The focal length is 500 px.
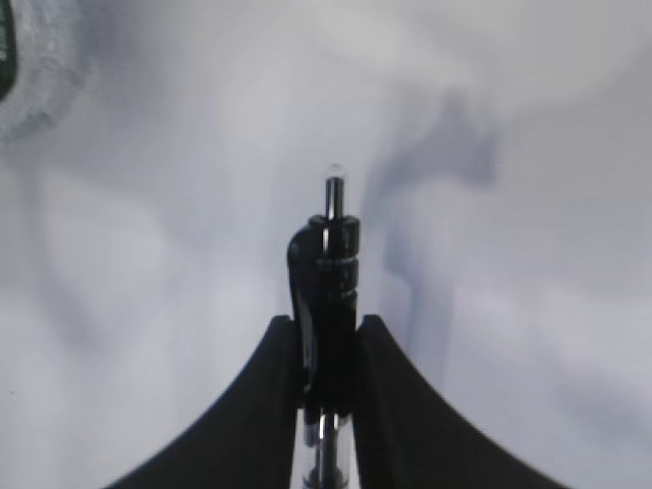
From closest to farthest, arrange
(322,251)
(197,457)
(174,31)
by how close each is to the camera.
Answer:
(197,457) → (322,251) → (174,31)

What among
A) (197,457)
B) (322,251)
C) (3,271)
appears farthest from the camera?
(3,271)

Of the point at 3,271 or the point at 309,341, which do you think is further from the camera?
the point at 3,271

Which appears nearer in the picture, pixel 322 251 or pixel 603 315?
pixel 322 251

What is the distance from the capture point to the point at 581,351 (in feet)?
0.533

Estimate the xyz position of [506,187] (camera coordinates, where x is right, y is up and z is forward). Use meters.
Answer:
(0.054, 0.011, 0.153)

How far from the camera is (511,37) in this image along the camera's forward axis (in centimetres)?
14.4

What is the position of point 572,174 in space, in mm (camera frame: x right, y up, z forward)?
(73, 15, 151)

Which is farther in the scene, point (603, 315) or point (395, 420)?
point (603, 315)

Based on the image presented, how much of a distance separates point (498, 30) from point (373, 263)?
7.8 centimetres

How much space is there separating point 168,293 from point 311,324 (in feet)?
0.252

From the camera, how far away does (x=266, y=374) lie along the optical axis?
0.088 meters

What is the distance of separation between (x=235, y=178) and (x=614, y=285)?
0.123 meters

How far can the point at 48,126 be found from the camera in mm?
159

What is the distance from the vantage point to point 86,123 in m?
0.159

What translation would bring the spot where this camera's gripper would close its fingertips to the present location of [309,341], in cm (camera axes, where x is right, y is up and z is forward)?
(-0.3, -0.1, -0.9)

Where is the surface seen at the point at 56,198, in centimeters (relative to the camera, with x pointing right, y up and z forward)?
(-8.9, 0.9, 16.5)

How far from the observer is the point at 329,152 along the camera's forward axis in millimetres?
155

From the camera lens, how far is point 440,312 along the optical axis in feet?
0.536

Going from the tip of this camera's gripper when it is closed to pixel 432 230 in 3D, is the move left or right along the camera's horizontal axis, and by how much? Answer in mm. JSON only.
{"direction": "right", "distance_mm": 34}

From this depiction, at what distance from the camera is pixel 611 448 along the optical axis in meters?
0.169

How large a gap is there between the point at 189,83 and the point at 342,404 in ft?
0.340

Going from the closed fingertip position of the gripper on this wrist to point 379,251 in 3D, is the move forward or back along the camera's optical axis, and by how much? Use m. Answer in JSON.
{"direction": "forward", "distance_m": 0.039}

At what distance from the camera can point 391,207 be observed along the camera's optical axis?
157 mm

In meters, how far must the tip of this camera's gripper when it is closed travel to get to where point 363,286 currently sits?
0.044

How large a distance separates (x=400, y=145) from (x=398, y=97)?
0.046 feet

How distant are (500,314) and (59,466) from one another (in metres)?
0.170
